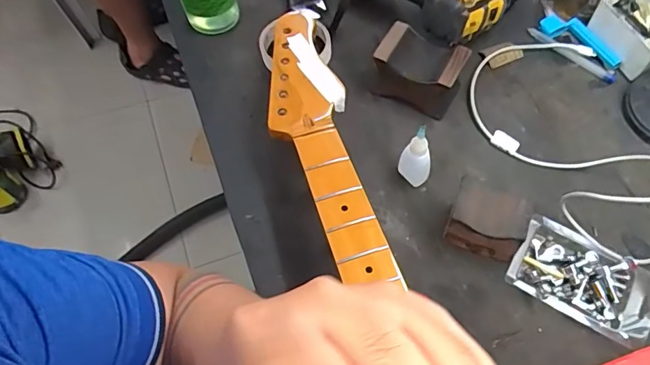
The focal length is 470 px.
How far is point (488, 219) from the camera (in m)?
0.437
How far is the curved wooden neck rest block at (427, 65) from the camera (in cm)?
53.9
